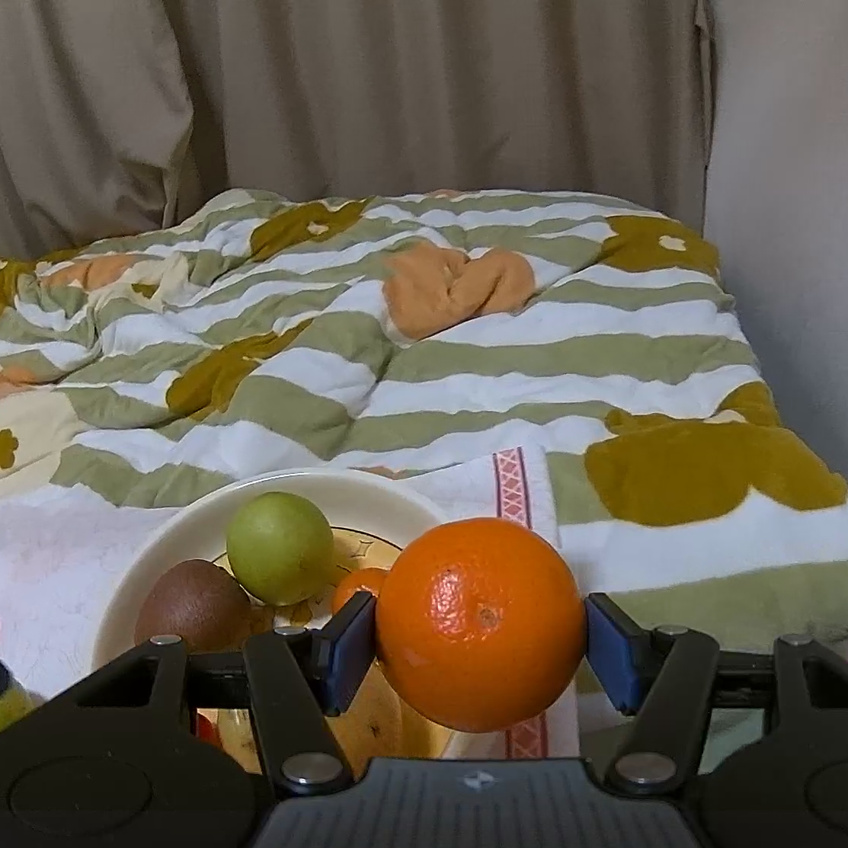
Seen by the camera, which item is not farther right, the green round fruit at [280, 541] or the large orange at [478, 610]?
the green round fruit
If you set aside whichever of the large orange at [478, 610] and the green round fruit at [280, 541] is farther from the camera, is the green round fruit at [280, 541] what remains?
no
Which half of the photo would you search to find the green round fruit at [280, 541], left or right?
left
